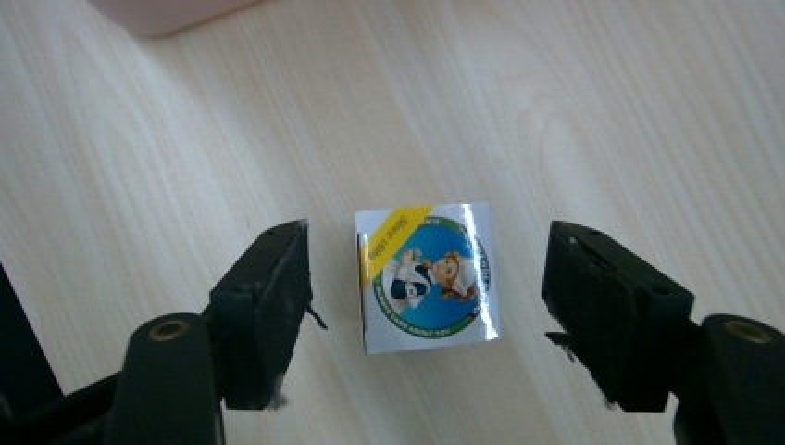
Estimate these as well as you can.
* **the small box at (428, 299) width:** 4 centimetres
